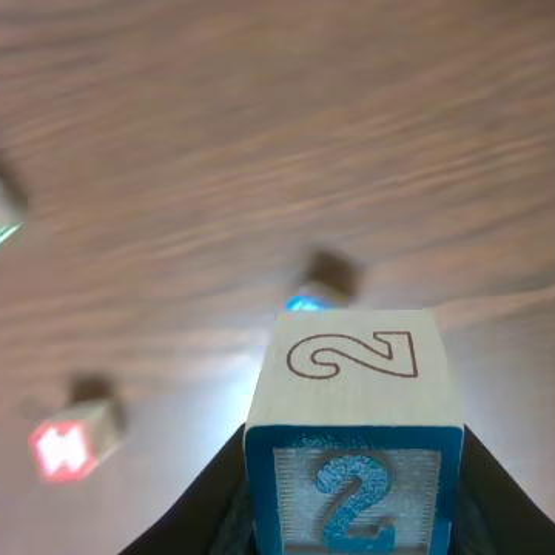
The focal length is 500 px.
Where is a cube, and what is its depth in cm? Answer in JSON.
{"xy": [73, 441], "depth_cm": 28.1}
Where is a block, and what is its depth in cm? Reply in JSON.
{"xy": [353, 438], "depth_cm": 6.7}
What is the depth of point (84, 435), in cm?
28.2
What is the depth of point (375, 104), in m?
0.252
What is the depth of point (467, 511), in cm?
6.7
